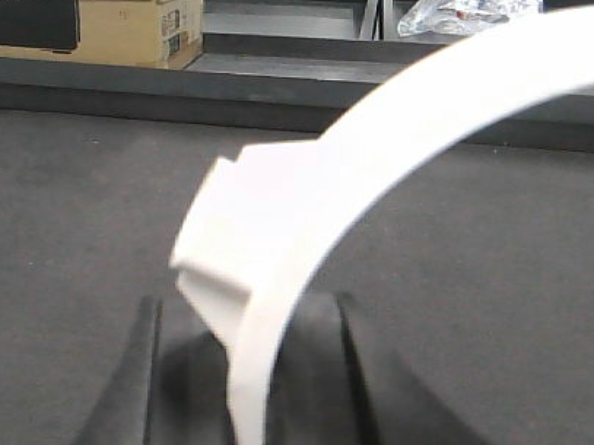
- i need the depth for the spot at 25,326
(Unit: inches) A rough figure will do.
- approximately 24 inches
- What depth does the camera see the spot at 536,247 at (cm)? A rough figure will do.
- approximately 73 centimeters
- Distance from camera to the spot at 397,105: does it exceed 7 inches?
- nope
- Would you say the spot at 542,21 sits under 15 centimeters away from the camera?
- yep
